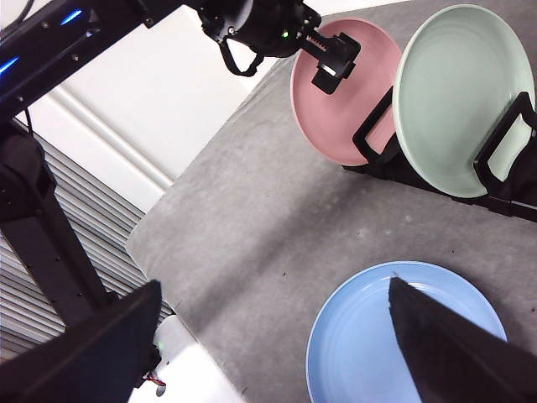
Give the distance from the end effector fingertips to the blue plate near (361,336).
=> 33.7 cm.
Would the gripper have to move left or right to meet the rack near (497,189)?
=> Right.
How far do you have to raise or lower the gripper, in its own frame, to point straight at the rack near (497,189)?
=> Down by 6.6 cm.
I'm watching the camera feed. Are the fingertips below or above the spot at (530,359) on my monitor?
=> Above.
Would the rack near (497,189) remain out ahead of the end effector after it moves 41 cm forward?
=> No.
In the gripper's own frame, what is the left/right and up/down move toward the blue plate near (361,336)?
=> Right by 9.5 cm and down by 22.2 cm.
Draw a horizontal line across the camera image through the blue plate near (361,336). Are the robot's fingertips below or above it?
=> Above.
